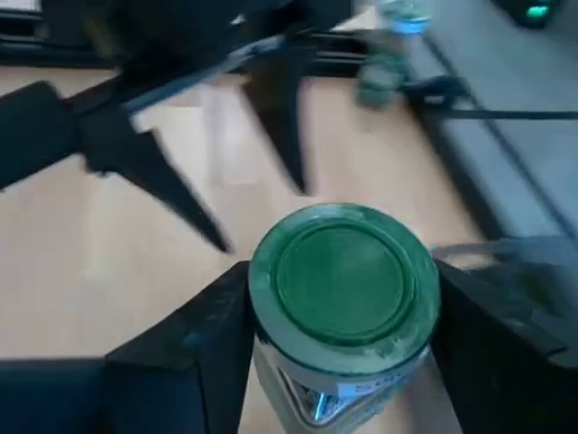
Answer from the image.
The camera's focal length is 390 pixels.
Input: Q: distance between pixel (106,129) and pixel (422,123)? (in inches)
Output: Roughly 14.6 in.
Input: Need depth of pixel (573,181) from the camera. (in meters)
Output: It's about 1.752 m away.
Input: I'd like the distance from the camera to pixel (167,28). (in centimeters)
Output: Somewhere near 14.0 cm.
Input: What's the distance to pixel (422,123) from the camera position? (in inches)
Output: Roughly 17.3 in from the viewpoint.
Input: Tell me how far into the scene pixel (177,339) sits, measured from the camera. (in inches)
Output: Maybe 2.5 in.
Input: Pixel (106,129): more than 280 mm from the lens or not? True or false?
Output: False.
